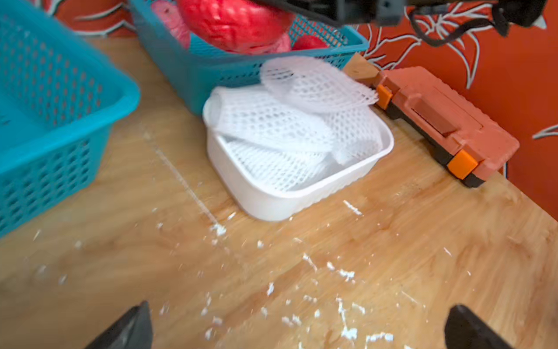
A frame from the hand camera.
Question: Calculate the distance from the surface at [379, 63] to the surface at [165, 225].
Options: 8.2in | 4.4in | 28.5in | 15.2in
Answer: 28.5in

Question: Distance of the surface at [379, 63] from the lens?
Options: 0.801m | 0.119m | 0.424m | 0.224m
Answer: 0.801m

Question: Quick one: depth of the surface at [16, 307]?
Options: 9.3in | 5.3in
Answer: 9.3in

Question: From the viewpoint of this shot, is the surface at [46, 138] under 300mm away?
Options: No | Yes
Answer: Yes

